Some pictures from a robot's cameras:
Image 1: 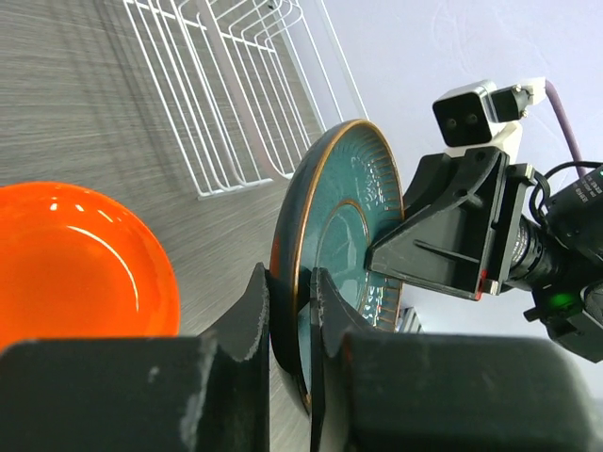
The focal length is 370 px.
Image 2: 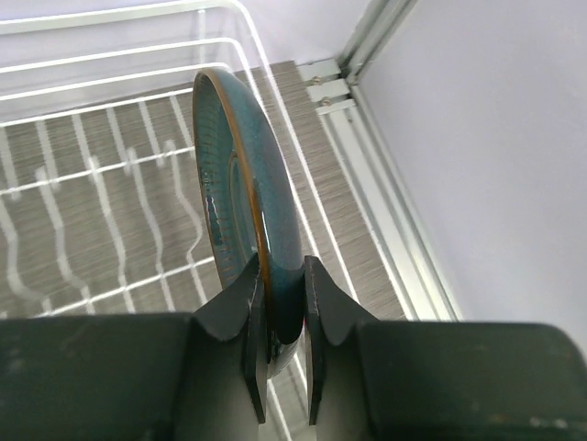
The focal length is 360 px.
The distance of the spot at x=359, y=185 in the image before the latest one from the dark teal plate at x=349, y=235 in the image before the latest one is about 2.7 centimeters.
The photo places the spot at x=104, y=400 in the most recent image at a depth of 3.0 centimeters.
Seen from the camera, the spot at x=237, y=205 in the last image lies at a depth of 19.7 centimeters.
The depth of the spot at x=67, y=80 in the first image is 29.0 centimeters.
